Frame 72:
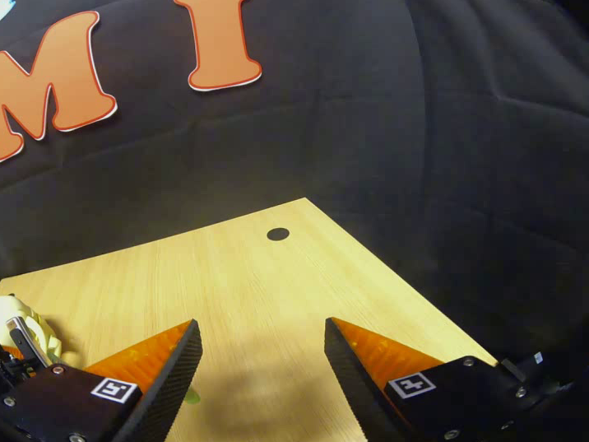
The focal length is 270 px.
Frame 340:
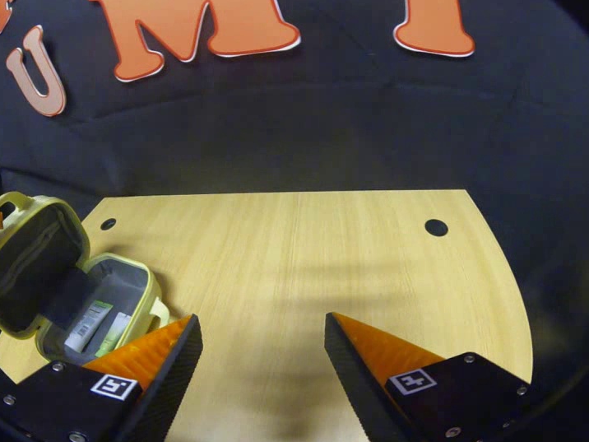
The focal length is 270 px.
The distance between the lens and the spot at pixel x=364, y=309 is 417mm.
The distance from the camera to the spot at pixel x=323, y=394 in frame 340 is 305mm.
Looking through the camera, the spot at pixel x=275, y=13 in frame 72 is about 431mm away.
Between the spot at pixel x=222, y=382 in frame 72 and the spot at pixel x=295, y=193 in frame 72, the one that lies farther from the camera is the spot at pixel x=295, y=193 in frame 72.
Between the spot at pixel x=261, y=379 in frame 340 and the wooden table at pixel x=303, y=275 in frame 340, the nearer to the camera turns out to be the spot at pixel x=261, y=379 in frame 340.
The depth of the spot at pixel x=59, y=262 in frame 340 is 361mm.
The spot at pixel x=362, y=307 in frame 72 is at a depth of 423mm.
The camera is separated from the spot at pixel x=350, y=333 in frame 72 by 132mm.
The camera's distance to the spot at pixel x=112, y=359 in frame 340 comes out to 82mm.
